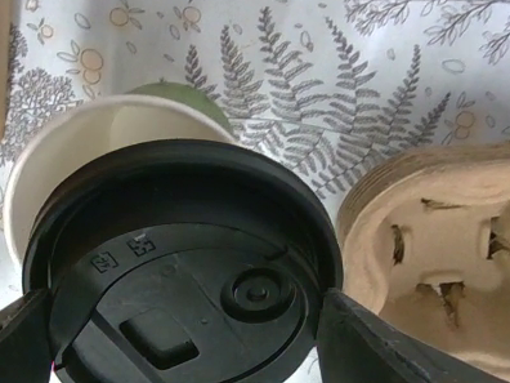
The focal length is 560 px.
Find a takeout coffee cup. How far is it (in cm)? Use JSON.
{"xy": [165, 112], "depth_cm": 17.8}
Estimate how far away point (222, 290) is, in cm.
13.6
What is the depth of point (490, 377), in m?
0.08
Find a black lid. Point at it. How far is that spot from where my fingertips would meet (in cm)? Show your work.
Where the fingertips would meet: pixel (185, 298), depth ≈ 14.9 cm
Black lid: pixel (184, 261), depth ≈ 12.9 cm
Forward = object depth − fingertip depth = 12.9 − 14.9 = -2.0 cm
Right of the fingertips ≈ 0.0 cm
Down from the fingertips ≈ -1.1 cm
Straight-line distance = √(forward² + right² + down²) = √((-2.0)² + 0.0² + (-1.1)²) = 2.3 cm
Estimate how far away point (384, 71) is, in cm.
26.1
